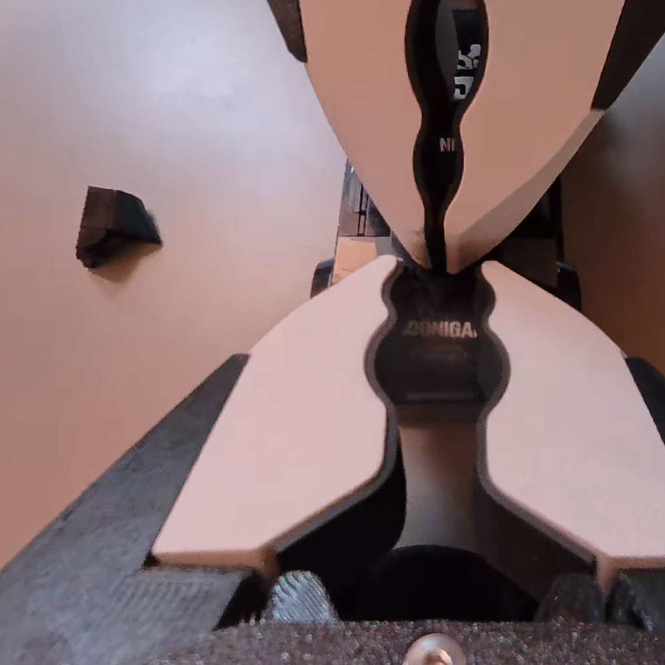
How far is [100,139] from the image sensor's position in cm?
22.9

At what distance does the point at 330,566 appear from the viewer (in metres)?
0.072

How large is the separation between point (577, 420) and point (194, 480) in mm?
55

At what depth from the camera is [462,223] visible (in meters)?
0.114

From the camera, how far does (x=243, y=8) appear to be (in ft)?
0.771

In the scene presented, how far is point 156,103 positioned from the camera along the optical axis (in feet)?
0.750

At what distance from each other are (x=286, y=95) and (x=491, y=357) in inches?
6.43

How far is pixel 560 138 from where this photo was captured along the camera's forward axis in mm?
94

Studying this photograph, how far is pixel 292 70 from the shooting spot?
0.718ft

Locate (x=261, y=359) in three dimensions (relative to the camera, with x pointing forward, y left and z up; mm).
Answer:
(97, 11, -4)

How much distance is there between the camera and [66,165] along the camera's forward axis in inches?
8.97

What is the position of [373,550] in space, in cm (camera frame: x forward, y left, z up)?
(7.6, -0.7, -3.0)

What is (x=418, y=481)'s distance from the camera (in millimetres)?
161

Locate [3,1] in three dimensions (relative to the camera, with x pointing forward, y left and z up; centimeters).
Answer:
(26.4, 14.0, 14.8)

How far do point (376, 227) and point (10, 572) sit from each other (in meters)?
0.115
